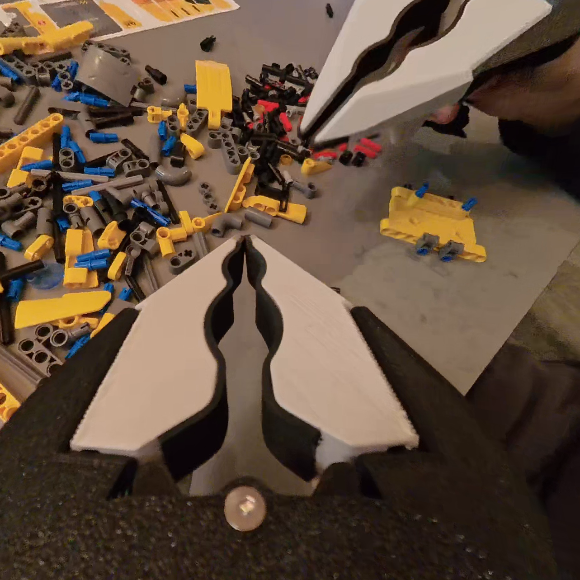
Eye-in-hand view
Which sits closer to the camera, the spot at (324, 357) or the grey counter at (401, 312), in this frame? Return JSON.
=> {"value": "spot at (324, 357)"}
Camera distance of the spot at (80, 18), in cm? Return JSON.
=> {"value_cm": 25.6}
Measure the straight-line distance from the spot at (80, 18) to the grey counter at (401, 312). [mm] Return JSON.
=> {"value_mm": 318}
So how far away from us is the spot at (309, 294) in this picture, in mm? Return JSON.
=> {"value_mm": 103}
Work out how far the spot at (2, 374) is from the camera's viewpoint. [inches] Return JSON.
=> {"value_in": 5.5}
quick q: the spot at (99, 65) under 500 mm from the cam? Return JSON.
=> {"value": true}
